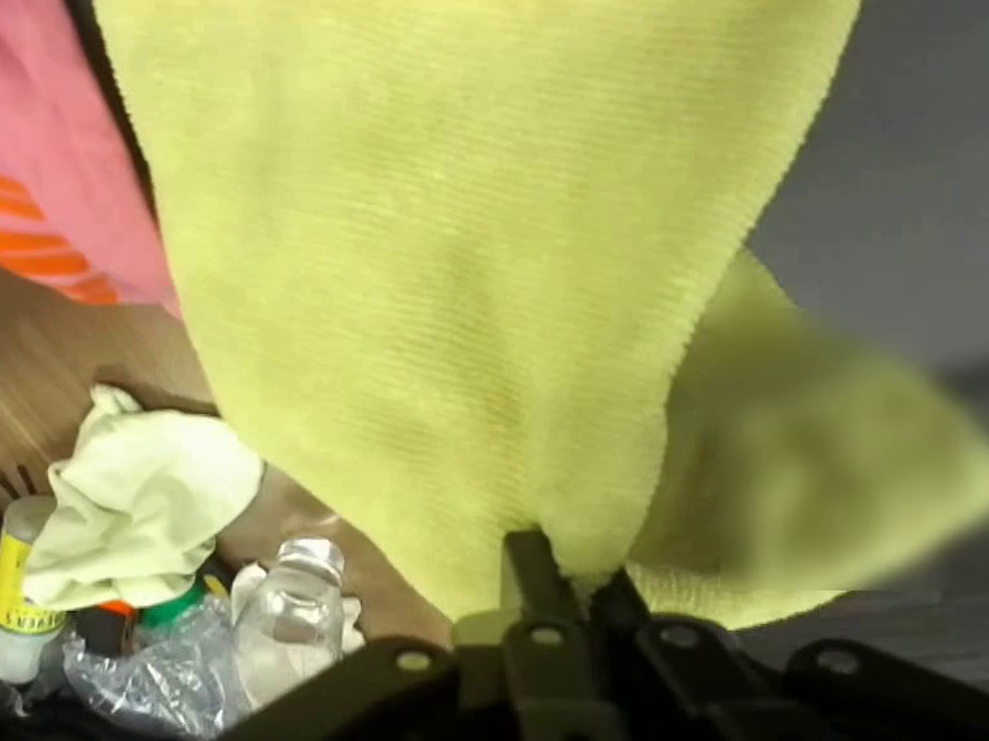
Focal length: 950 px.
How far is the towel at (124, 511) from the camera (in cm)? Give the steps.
Actual size ≈ 14.4 cm
Edges: (54, 490), (213, 538)
Apparent size = √((213 − 54)² + (538 − 490)²) = 166 px
Depth = focal length × actual size ÷ apparent size = 950 × 14.4 ÷ 166 = 82.4 cm
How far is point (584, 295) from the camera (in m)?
0.16
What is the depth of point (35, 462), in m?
0.85
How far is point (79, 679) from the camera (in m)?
0.90
